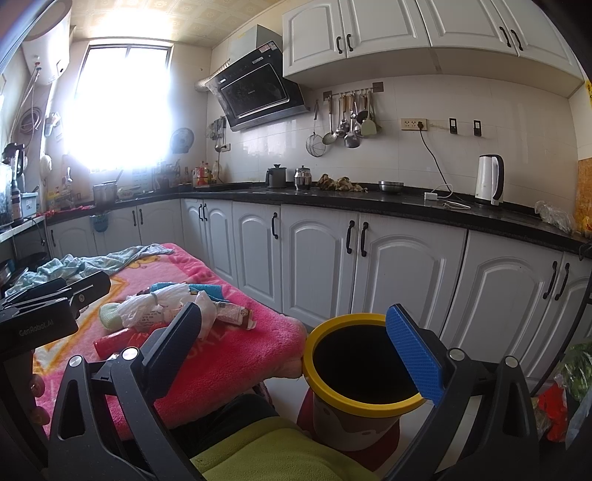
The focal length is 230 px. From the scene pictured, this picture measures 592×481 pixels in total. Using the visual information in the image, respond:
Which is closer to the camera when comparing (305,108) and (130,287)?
(130,287)

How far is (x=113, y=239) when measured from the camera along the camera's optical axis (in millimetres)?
1368

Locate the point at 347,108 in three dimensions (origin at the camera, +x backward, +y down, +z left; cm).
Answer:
(-123.8, -86.0, -33.8)

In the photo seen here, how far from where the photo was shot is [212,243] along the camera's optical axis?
1571 mm

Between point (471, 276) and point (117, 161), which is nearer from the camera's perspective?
point (471, 276)

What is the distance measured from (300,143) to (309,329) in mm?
1256

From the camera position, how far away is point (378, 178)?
4.055ft

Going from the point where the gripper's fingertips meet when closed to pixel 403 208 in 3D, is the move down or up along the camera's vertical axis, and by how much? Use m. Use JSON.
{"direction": "up", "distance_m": 0.147}

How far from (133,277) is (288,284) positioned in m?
0.742

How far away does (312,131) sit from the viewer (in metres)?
1.458

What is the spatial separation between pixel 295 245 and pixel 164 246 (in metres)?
0.578

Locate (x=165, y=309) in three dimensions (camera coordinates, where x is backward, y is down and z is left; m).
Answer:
(-0.315, 0.107, 0.208)

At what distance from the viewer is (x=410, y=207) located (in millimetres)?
643

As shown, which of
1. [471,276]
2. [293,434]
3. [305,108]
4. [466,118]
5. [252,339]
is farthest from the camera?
[305,108]

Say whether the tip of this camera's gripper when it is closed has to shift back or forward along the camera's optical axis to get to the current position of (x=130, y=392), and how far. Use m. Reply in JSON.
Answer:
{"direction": "back", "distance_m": 0.083}

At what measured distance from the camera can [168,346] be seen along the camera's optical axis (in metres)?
0.079

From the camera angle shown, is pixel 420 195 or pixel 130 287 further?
pixel 420 195

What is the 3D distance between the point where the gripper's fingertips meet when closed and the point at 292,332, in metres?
0.272

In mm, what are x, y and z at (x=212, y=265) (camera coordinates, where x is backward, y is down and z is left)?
(-1660, 169, 629)

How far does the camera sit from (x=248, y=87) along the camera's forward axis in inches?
57.09

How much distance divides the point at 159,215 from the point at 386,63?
1.967 meters

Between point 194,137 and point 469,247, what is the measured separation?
269.4 cm

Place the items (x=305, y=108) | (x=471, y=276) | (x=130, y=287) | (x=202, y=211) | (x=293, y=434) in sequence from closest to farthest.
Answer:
1. (x=293, y=434)
2. (x=130, y=287)
3. (x=471, y=276)
4. (x=305, y=108)
5. (x=202, y=211)

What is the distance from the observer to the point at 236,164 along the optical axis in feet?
6.820

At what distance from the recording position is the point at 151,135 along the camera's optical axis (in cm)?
185.9

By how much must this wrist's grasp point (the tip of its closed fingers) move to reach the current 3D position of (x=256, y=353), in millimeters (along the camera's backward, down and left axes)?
(-187, 133, 59)

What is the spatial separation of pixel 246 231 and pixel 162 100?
2.023 metres
